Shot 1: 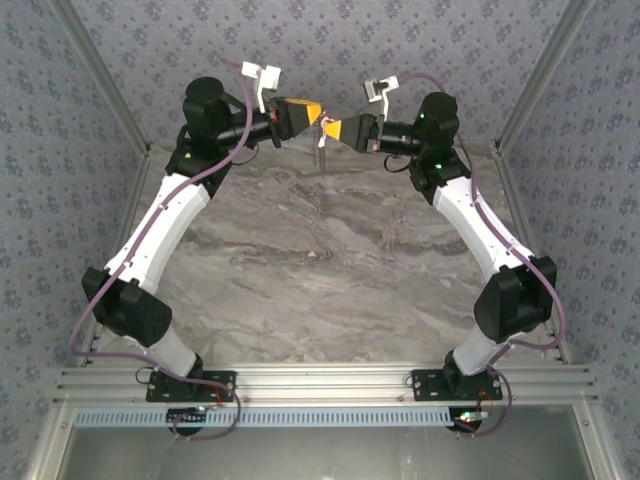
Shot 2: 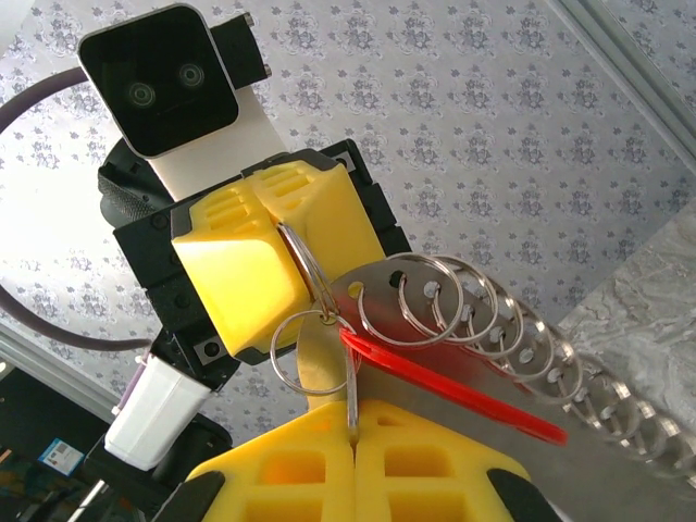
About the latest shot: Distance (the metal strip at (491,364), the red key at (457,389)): 0.025 m
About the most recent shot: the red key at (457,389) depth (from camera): 0.085 m
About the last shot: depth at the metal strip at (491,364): 0.106 m
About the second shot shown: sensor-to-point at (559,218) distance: 0.725 m
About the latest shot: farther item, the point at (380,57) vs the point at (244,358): The point at (380,57)
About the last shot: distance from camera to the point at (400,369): 0.086 m
